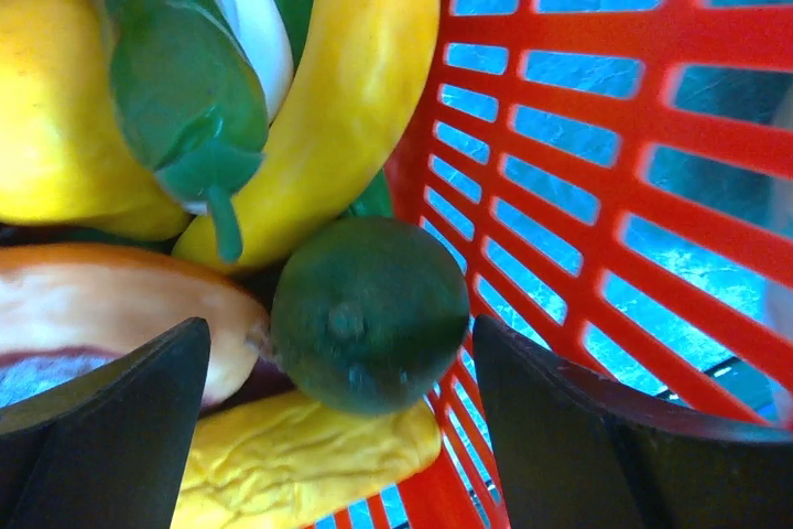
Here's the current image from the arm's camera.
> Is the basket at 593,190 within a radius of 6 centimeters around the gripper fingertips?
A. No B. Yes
A
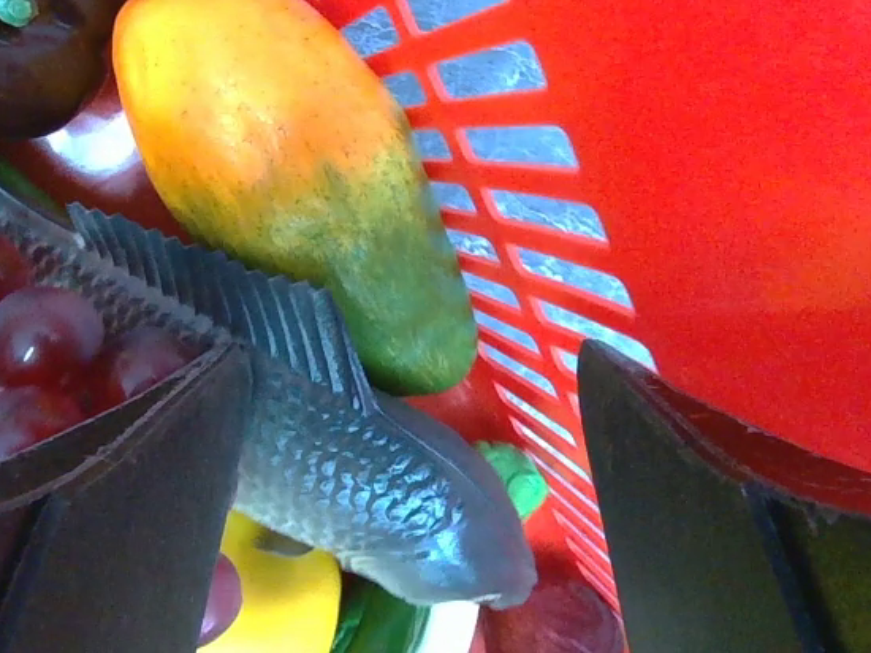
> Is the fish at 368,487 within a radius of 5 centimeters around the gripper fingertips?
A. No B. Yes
B
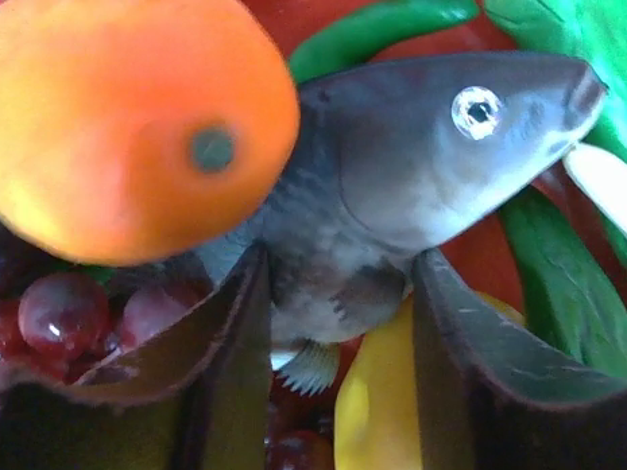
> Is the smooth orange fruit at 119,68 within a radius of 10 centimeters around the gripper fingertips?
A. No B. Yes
B
